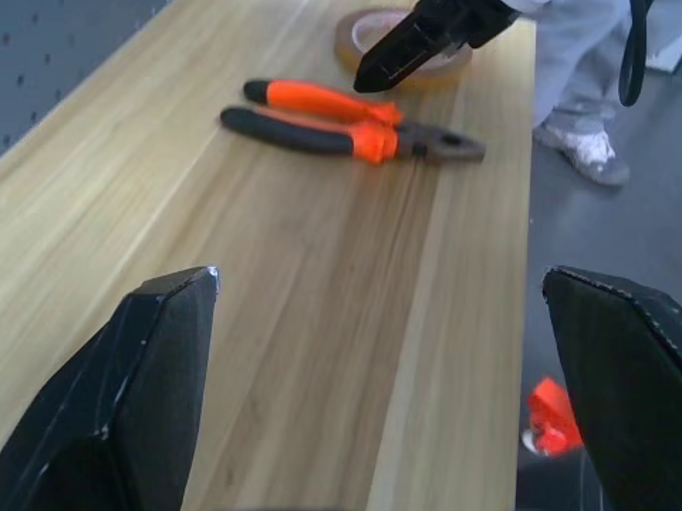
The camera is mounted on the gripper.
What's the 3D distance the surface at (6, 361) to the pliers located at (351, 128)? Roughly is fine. approx 22 centimeters
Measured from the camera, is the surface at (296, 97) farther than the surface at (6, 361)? yes
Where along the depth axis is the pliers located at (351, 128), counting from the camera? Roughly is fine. It's roughly 34 centimeters from the lens.
